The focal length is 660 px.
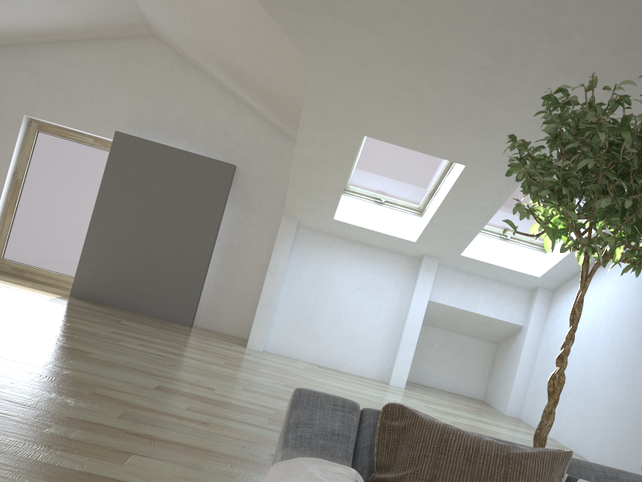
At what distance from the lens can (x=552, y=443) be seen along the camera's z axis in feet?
22.5

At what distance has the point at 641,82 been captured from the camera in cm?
494

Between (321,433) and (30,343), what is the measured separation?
390 cm

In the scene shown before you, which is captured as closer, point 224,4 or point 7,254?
point 224,4

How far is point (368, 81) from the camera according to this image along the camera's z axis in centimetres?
572

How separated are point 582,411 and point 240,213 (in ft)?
16.8

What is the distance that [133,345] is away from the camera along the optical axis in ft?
20.2

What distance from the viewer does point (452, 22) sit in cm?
491

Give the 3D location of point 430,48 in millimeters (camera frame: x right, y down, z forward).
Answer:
(852, -1488, 5193)

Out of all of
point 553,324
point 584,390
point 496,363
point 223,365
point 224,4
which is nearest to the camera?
point 224,4

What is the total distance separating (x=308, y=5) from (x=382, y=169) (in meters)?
2.75

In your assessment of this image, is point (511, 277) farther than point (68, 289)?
No

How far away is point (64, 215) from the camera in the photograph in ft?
30.9

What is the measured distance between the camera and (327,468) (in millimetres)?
1565

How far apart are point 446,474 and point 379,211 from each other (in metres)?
6.57

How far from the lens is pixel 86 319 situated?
7.05m

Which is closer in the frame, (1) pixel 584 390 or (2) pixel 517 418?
(1) pixel 584 390

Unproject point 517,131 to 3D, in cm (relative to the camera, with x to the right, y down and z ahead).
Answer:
(173, -96, 580)

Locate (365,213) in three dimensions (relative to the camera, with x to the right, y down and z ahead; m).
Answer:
(0.55, -0.33, 8.12)

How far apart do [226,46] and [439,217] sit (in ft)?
9.64

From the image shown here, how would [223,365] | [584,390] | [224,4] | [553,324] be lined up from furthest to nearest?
1. [553,324]
2. [584,390]
3. [223,365]
4. [224,4]

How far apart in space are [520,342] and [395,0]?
5.17 metres

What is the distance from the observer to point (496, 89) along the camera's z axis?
541cm
